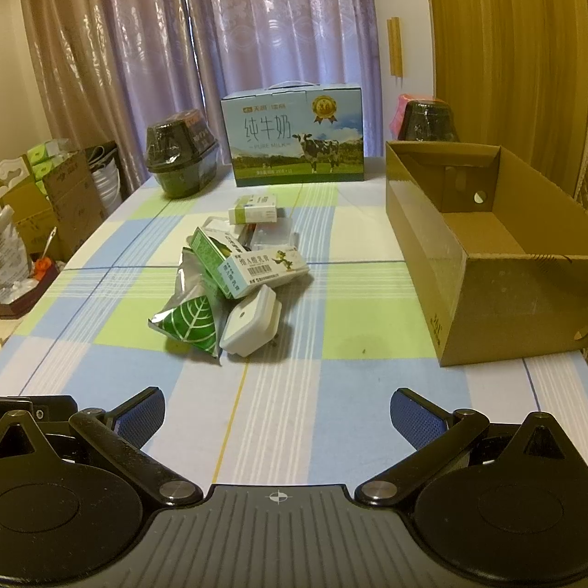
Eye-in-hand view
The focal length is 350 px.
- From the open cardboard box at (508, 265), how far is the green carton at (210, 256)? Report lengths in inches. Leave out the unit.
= 12.8
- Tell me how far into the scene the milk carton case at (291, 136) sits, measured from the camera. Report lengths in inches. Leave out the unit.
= 24.4
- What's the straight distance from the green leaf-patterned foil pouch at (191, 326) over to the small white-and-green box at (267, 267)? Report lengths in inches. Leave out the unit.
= 4.2
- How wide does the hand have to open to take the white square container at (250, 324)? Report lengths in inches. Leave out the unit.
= 3.0
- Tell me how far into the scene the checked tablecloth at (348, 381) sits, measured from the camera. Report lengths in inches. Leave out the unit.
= 12.6
